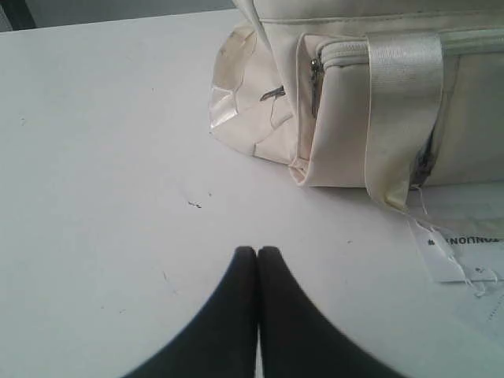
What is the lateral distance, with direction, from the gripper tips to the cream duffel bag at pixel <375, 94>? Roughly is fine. Right 7 centimetres.
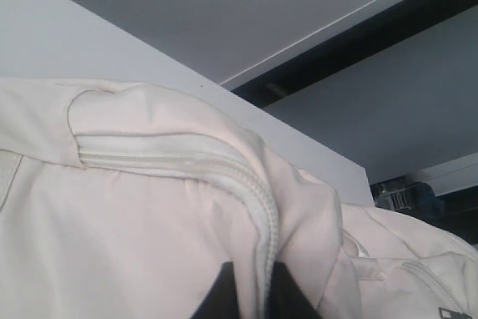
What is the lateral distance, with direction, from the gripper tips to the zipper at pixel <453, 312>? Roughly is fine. Right 18 centimetres.
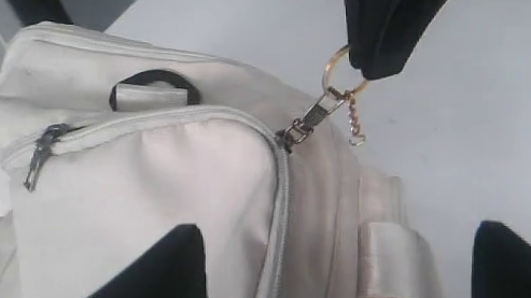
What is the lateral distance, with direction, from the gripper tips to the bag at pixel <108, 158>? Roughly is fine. Left 11 centimetres.
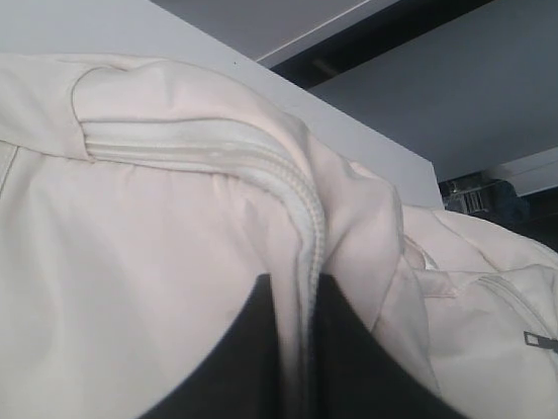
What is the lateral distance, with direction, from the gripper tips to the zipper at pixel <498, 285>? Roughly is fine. Right 17 centimetres.
